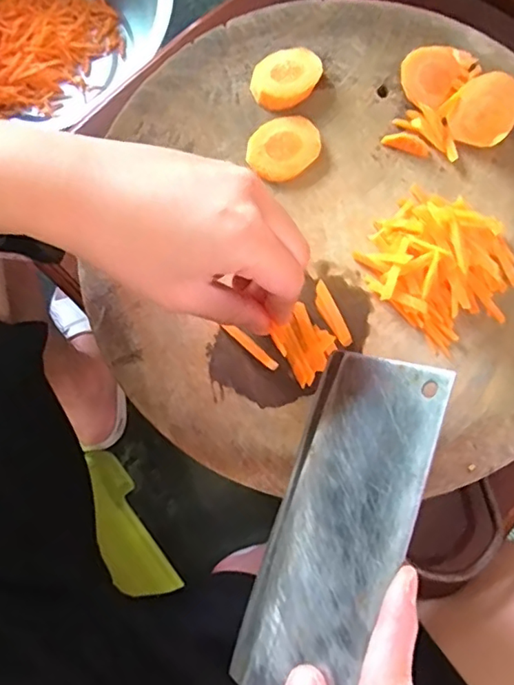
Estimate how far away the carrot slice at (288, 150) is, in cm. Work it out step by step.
Edges: (246, 149), (321, 149)
Actual size ≈ 5.0 cm
Size in pixels = 321 - 246 = 75 px
Focal length ≈ 540 px
Distance = focal length × actual size / size in pixels = 540 × 5.0 / 75 = 36.0 cm
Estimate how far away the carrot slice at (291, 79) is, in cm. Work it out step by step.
Edges: (250, 79), (320, 79)
Actual size ≈ 4.8 cm
Size in pixels = 320 - 250 = 70 px
Distance = focal length × actual size / size in pixels = 540 × 4.8 / 70 = 37.0 cm
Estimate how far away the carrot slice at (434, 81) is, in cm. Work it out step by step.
Edges: (434, 45), (434, 109)
Actual size ≈ 4.3 cm
Size in pixels = 109 - 45 = 64 px
Distance = focal length × actual size / size in pixels = 540 × 4.3 / 64 = 36.3 cm
